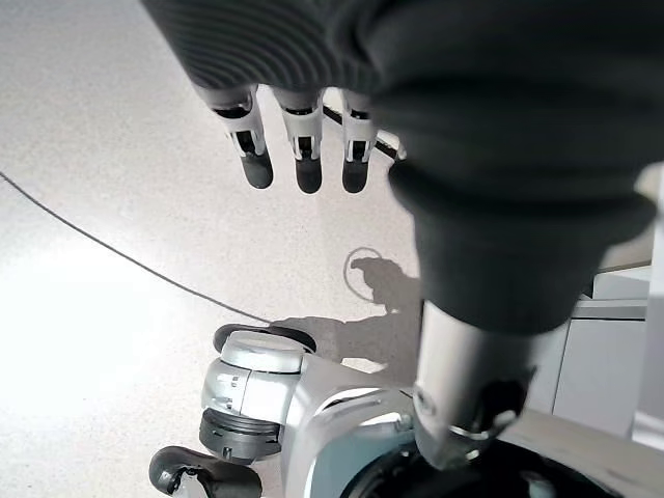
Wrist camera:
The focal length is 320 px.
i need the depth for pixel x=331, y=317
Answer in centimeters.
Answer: Approx. 69.6 centimeters
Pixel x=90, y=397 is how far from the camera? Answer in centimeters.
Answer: Approx. 51.5 centimeters
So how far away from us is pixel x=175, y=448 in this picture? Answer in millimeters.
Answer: Approx. 532 millimeters
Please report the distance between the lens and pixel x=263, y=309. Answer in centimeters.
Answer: Approx. 64.9 centimeters
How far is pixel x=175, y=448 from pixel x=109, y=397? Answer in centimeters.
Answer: Approx. 13.5 centimeters
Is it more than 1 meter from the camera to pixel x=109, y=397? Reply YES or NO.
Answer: NO
